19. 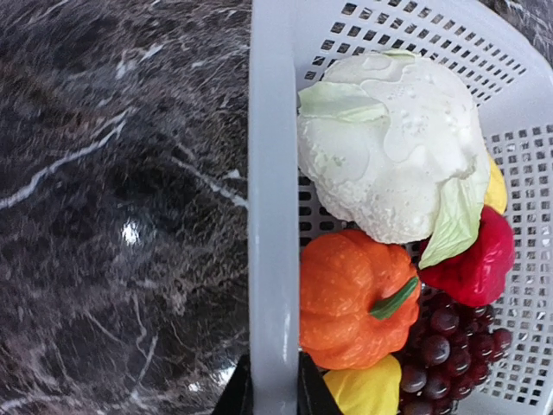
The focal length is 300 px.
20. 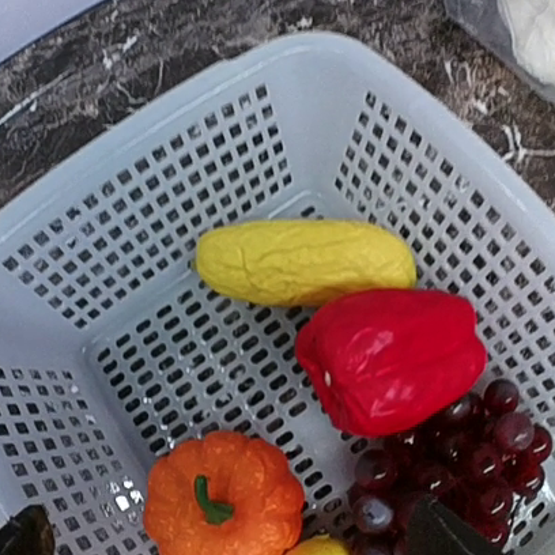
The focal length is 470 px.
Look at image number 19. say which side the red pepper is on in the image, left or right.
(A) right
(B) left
A
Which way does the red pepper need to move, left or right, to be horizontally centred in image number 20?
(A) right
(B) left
B
